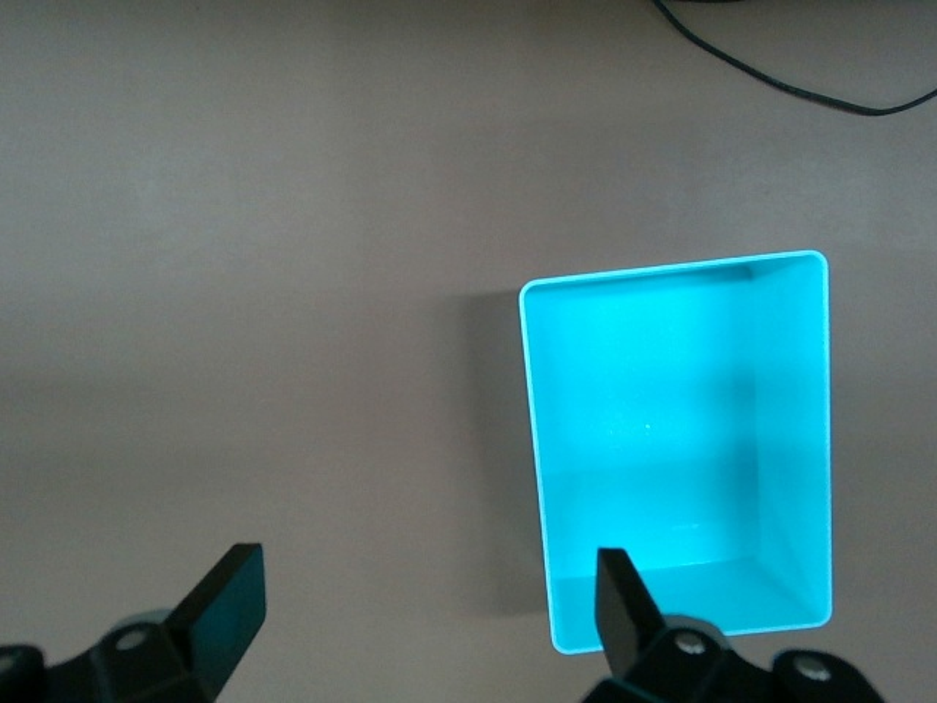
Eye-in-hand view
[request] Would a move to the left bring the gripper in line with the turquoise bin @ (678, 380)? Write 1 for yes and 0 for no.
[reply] 0
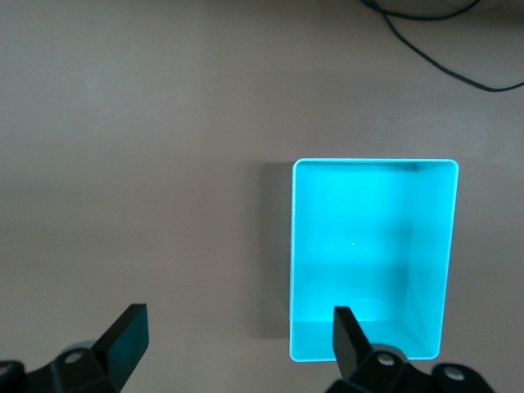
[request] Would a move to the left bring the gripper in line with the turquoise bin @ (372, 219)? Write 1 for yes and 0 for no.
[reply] 0
